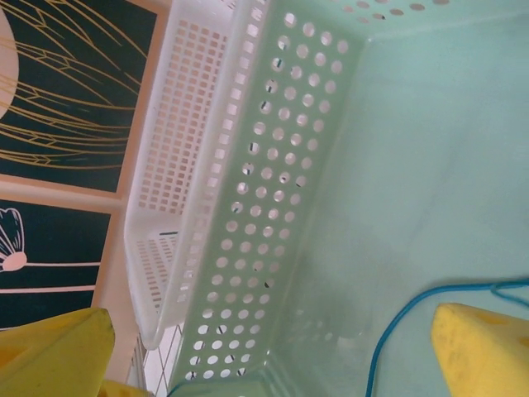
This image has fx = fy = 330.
Operator: Compared with the pale green basket at pixel 366,146, is the white basket at pixel 199,24 closer to the camera or farther from it?
Robot: Farther.
Operator: Judging by the photo, is the white basket at pixel 199,24 more to the left or more to the right than the pale green basket at pixel 366,146?
Robot: Left.
Operator: If the robot picked up the white basket at pixel 199,24, which way would it have to carry it in the image to reach the pale green basket at pixel 366,146, down or up?
Robot: Down.
